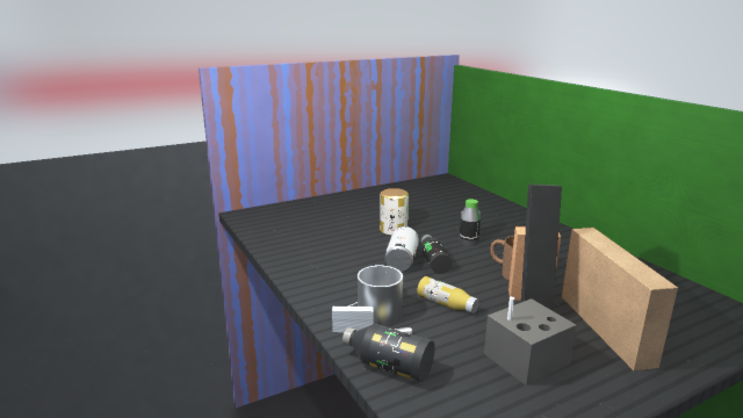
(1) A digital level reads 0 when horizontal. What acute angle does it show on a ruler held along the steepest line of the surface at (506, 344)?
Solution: 90 degrees
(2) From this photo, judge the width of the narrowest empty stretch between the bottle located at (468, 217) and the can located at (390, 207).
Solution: 141 mm
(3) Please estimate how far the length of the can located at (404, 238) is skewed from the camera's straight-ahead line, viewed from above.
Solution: 10 degrees
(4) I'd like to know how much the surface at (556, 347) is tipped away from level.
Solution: 90 degrees
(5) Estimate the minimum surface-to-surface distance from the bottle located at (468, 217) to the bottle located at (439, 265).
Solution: 82 mm
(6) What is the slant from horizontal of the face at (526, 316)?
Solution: 0 degrees
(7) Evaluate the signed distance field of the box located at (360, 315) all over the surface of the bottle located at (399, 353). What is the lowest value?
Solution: 47 mm
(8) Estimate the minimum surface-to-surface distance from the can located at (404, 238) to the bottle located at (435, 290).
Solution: 83 mm
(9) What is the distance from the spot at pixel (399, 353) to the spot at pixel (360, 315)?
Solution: 152 mm
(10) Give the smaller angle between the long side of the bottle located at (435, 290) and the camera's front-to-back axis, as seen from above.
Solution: 51 degrees
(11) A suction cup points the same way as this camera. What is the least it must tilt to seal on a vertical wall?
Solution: 21 degrees
